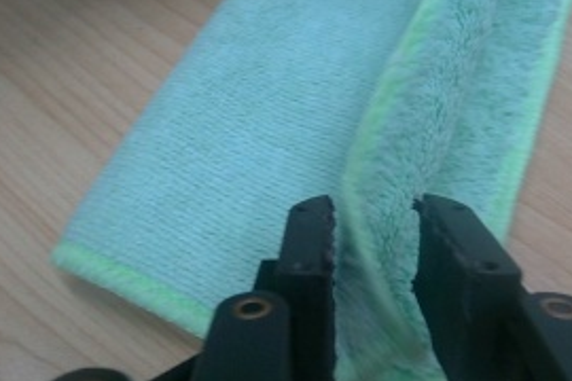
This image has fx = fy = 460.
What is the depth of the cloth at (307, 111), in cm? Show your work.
Real size ≈ 12.7 cm
Endpoints: (179, 62), (519, 194)
Size in pixels = √((519 - 179)² + (194 - 62)²) = 365 px
Depth = focal length · real size / size in pixels = 460 · 12.7 / 365 = 16.0 cm
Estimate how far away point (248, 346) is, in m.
0.06
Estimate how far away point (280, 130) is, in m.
0.15
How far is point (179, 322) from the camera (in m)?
0.12
